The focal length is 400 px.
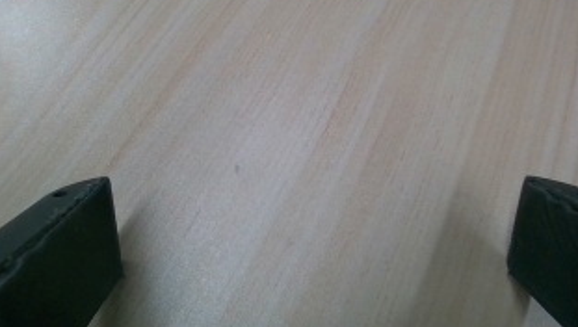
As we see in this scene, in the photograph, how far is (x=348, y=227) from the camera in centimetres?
10.3

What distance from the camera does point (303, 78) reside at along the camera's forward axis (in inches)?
4.88

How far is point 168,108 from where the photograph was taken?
0.117 metres

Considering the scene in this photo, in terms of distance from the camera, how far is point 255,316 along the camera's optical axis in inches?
3.64

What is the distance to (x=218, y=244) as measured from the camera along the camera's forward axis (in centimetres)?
10.0

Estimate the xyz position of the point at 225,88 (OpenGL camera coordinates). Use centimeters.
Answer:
(-1.9, 2.3, -12.1)

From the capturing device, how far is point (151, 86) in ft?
0.395

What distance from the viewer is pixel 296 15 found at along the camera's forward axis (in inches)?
5.34

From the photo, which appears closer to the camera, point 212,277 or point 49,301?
point 49,301

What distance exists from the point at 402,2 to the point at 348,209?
7.9 cm

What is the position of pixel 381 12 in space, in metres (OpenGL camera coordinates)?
(0.031, 0.051, -0.138)

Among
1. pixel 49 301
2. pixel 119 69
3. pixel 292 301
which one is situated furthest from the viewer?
pixel 119 69

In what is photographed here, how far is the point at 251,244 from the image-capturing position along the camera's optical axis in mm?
100

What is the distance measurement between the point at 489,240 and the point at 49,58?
0.453ft

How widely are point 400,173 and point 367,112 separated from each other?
0.021 m

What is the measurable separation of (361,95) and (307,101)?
1.6 cm

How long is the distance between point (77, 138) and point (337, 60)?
3.18 inches

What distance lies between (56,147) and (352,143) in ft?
0.271

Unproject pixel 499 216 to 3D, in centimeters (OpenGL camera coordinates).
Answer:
(5.4, -1.4, -10.6)

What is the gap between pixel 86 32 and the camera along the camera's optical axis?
0.129 m

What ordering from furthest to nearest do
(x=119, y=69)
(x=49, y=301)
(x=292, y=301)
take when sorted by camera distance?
(x=119, y=69) > (x=292, y=301) > (x=49, y=301)

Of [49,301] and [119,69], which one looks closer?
[49,301]

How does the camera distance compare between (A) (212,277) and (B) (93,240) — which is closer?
(B) (93,240)
